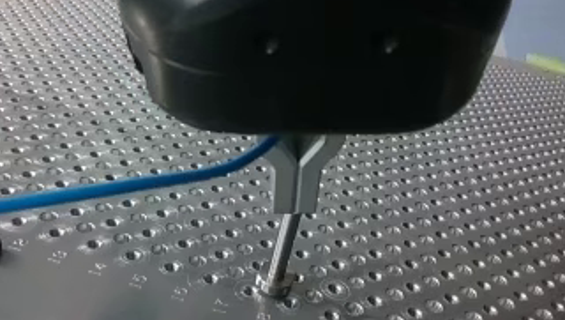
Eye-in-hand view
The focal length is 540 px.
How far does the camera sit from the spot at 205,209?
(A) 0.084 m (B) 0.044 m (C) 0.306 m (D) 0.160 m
(C) 0.306 m
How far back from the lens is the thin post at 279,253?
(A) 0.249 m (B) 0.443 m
(A) 0.249 m
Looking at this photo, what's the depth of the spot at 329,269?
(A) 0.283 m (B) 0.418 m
(A) 0.283 m
